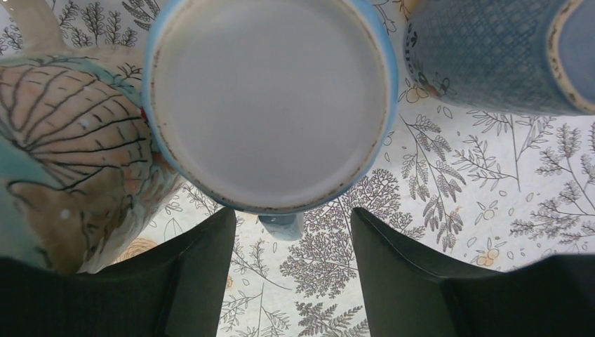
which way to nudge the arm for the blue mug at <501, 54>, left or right right
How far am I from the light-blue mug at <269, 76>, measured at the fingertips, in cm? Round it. 8
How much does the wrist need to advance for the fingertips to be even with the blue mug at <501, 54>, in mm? 14
